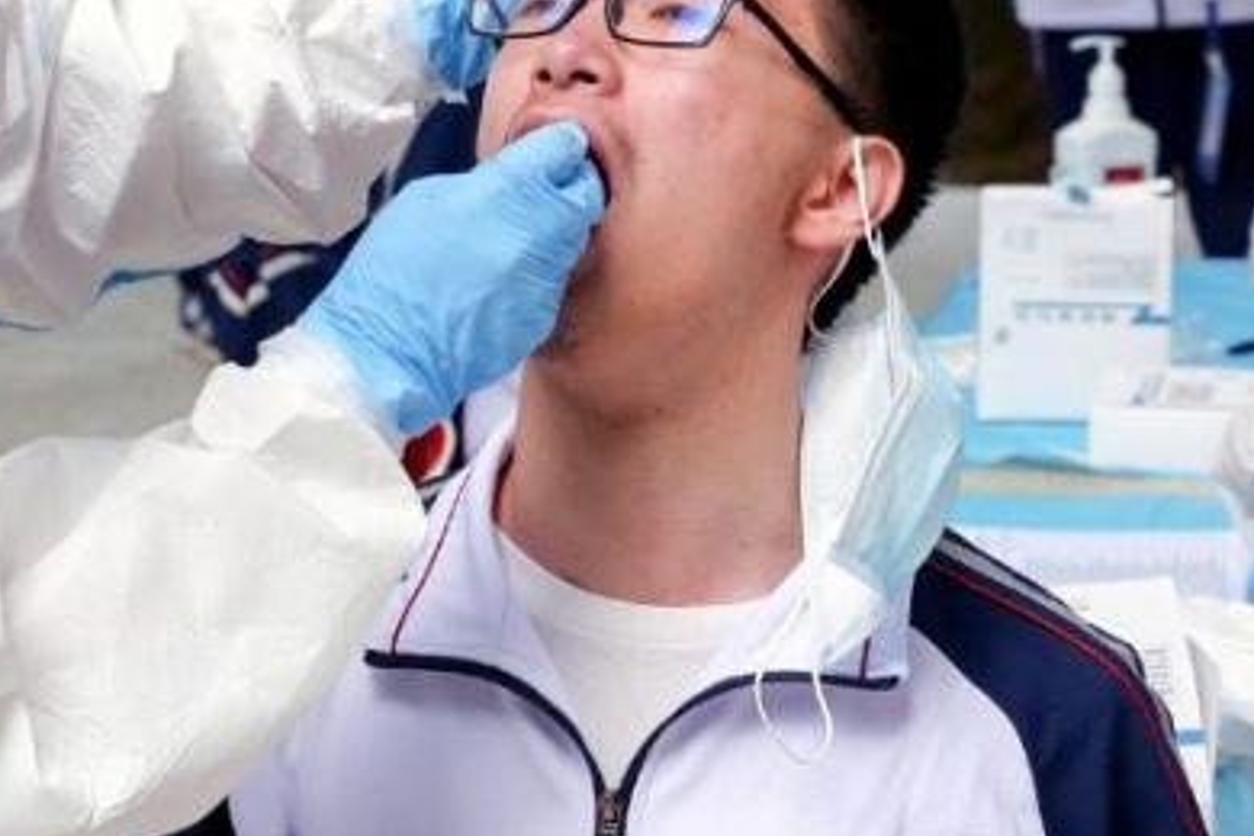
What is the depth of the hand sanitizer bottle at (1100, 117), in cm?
346.9
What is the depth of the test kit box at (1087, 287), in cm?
312.3
